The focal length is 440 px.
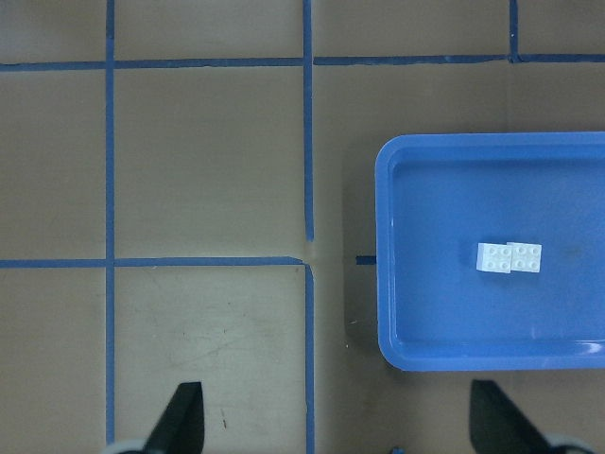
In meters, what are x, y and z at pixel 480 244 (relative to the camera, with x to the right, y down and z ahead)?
(0.204, 0.018, 0.510)

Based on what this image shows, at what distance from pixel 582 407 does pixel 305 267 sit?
369 mm

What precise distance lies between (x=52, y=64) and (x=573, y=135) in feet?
2.039

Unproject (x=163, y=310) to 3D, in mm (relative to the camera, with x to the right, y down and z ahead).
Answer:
(-171, 99, 530)

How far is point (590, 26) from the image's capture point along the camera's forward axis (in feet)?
1.720

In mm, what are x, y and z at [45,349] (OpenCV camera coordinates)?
(-315, 147, 532)

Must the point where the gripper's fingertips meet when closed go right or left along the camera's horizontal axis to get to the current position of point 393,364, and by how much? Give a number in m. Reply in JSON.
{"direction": "right", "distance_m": 0.087}

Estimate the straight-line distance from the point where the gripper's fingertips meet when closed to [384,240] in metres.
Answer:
0.345

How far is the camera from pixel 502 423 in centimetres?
12.1

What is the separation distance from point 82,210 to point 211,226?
15.8 cm

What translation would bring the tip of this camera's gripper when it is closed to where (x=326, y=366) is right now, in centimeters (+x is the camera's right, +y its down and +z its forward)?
(1.4, 10.7, 36.5)

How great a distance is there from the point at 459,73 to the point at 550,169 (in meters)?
0.158

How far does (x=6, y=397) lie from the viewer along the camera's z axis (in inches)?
20.95

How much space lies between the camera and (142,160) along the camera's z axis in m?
0.533

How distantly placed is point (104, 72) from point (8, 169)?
16.7 centimetres

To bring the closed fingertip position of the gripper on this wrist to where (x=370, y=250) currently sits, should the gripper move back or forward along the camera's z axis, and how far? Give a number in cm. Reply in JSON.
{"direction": "forward", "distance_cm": 36.5}

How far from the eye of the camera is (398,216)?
0.524 metres

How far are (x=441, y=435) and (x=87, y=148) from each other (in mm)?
550

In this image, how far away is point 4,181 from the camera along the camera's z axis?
21.07 inches

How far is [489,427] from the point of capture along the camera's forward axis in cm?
13.0

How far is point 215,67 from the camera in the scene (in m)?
0.532

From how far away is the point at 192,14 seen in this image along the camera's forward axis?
0.534 m
